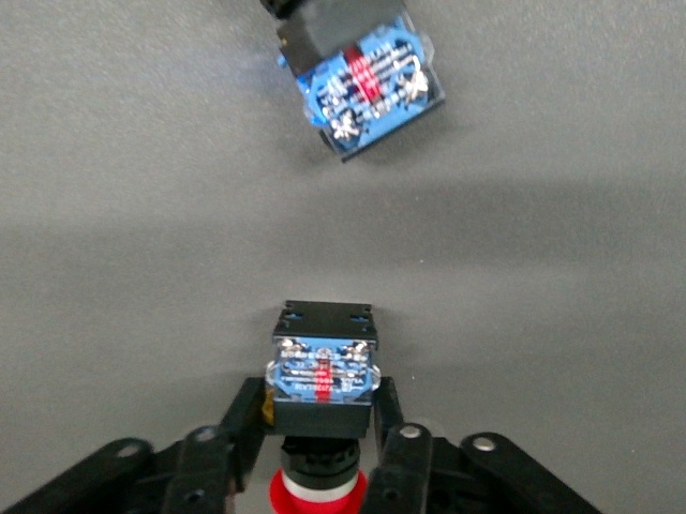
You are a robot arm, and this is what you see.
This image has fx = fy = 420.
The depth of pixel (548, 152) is 0.141 m.
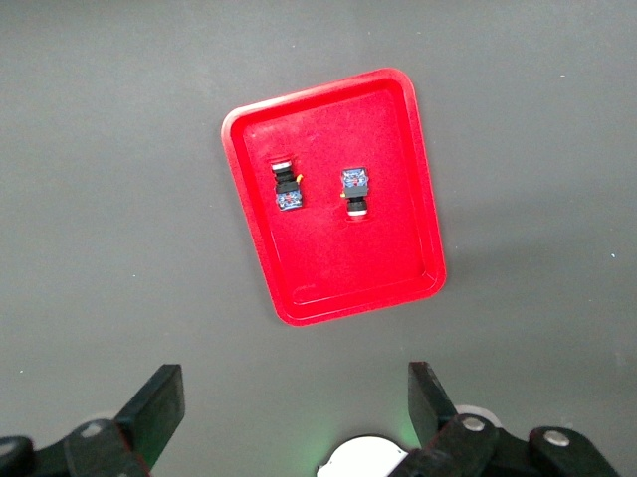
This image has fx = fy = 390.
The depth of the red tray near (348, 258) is 0.599 m.
